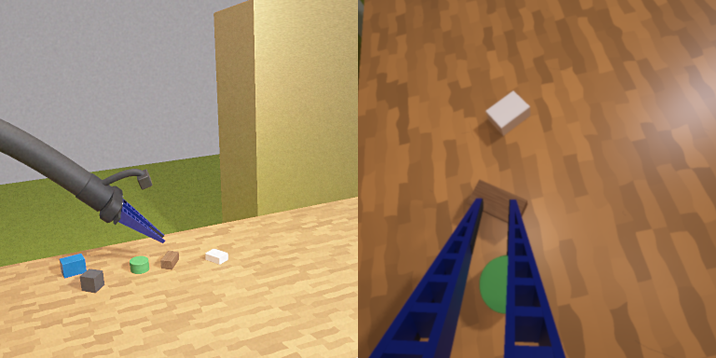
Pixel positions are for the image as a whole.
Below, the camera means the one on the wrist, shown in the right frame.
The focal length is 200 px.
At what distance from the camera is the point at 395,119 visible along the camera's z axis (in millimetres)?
219

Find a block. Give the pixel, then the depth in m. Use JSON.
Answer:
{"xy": [495, 200], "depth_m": 0.171}

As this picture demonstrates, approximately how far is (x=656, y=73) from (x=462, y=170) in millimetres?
239

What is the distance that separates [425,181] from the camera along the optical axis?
195mm

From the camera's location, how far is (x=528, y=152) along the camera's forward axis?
0.208 m

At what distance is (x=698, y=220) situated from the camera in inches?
7.51

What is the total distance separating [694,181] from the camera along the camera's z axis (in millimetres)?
202

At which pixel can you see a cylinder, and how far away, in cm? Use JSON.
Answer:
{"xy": [495, 284], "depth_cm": 14.7}

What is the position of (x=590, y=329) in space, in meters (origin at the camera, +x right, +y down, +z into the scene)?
(0.039, 0.120, 0.160)

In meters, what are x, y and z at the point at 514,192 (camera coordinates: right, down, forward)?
(-0.026, 0.014, 0.194)

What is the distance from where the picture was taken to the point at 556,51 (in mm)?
253

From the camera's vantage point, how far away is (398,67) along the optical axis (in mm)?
245

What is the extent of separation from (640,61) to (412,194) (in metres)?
0.295

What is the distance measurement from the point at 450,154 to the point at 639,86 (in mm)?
220

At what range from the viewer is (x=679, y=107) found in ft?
0.746

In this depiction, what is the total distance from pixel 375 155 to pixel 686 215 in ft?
1.058
